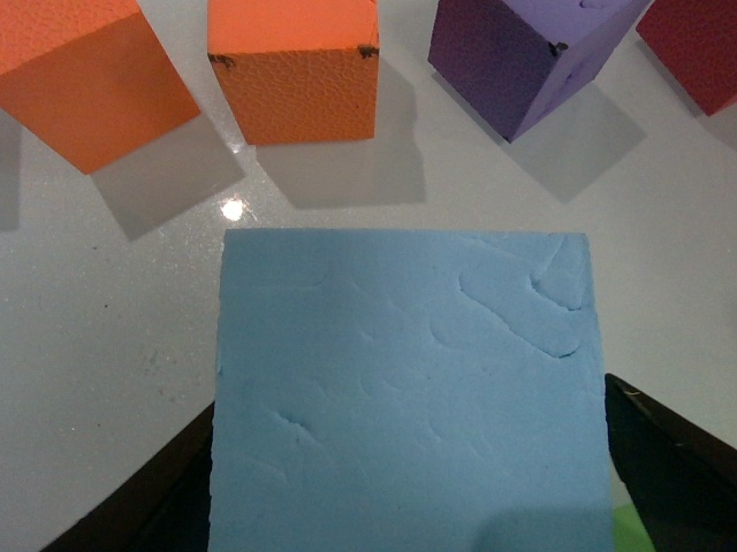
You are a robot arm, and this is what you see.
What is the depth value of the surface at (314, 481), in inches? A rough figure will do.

About 3 in.

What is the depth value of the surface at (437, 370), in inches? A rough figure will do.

About 3 in.

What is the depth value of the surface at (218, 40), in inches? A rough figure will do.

About 6 in.

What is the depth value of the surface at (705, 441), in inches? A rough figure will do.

About 3 in.

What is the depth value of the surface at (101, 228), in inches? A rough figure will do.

About 8 in.

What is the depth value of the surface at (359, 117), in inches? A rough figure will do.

About 8 in.

